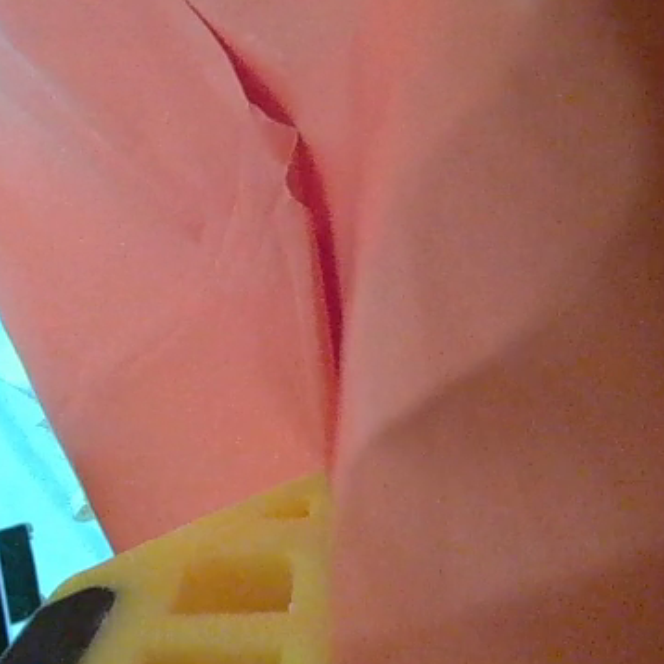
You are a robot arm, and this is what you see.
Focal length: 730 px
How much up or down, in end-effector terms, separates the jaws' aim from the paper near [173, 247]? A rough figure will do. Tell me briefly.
Shift 9 mm up to line up.
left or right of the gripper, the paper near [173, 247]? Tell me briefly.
Left!
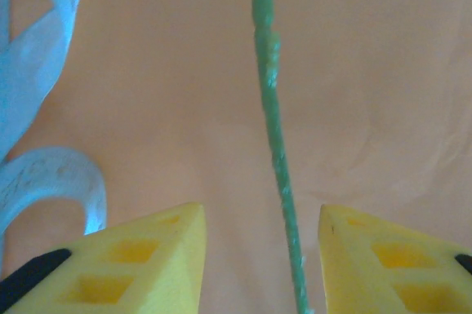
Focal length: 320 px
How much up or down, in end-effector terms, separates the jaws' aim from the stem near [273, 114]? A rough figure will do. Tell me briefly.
Shift 17 mm up to line up.
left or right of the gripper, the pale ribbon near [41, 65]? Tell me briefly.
Left!
